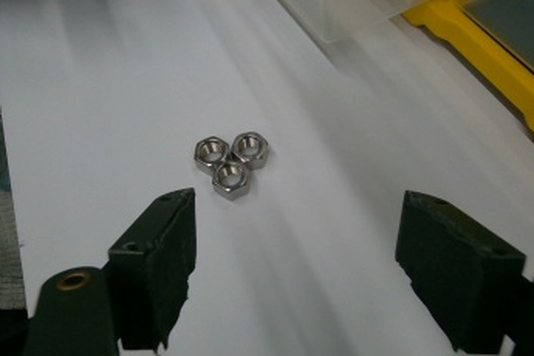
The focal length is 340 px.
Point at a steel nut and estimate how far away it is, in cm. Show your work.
Pixel: (211, 150)
Edges: (199, 166), (222, 139)
Size in pixels = √((222 - 199)² + (166 - 139)²) = 35 px
True size ≈ 2.3 cm
Depth = focal length × true size / size in pixels = 340 × 2.3 / 35 = 22.3 cm
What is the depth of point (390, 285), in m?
0.179
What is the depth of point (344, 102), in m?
0.238
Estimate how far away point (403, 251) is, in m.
0.098
